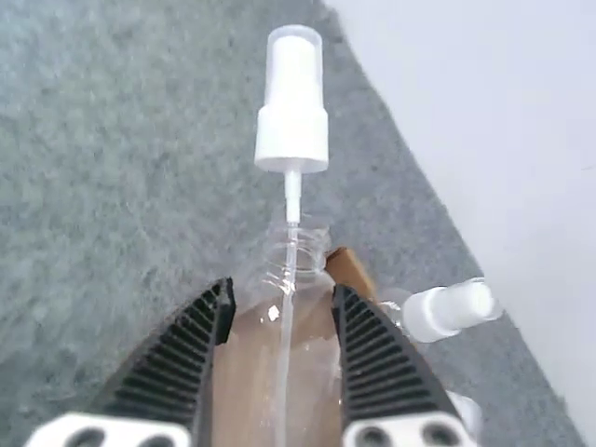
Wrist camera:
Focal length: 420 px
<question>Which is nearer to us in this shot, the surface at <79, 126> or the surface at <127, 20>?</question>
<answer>The surface at <79, 126></answer>
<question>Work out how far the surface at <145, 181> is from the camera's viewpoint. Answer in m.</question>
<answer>Around 0.277 metres</answer>
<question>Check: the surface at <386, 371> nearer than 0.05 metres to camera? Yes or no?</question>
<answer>No</answer>
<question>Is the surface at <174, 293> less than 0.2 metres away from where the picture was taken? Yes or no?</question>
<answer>No</answer>
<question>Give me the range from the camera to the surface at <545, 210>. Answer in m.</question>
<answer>Around 0.335 metres</answer>
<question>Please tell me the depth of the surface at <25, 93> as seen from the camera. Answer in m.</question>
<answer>Around 0.262 metres</answer>
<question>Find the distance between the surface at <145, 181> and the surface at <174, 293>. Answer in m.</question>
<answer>Around 0.077 metres</answer>
